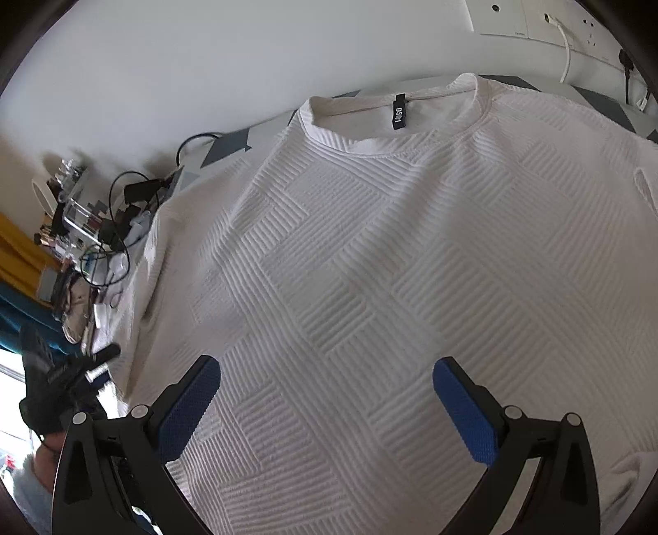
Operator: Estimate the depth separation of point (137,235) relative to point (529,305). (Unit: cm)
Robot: I'd say 30.8cm.
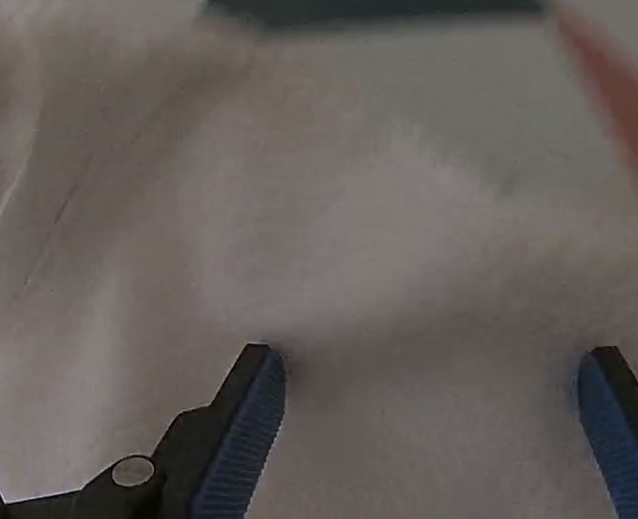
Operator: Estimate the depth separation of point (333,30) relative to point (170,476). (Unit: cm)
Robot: I'd say 8.7cm.
